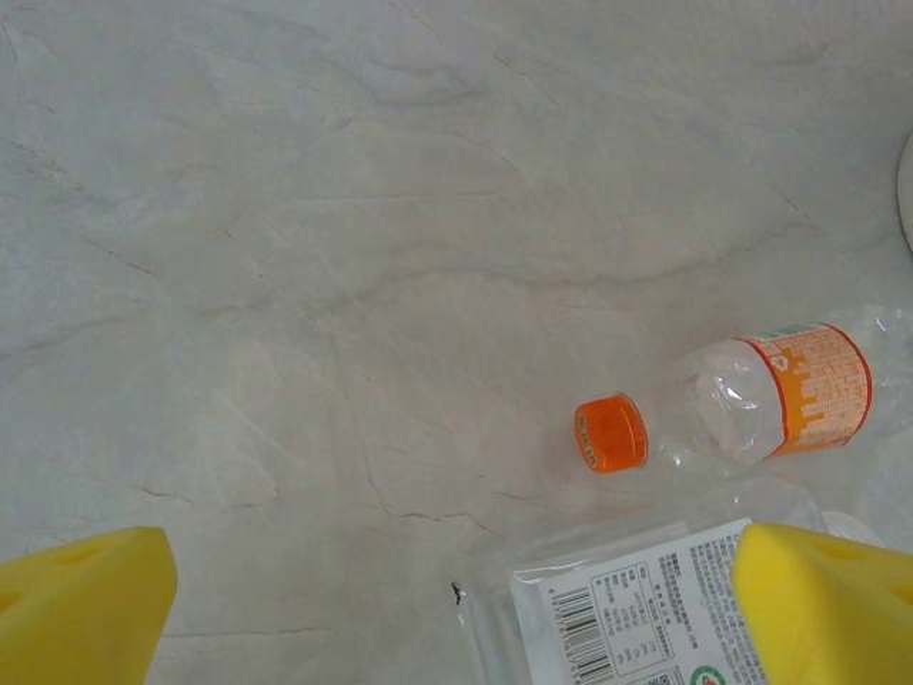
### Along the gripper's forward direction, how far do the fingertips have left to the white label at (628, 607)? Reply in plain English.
Moving straight along its axis, the tool tip reaches the level of the white label at (628, 607) after 64mm.

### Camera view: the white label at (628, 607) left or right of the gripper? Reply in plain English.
Compared with the jaws, the white label at (628, 607) is off to the right.

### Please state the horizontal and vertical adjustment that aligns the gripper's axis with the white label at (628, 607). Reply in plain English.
To line the gripper up with the white label at (628, 607) in its own frame, it should move 61mm to the right and 93mm down.

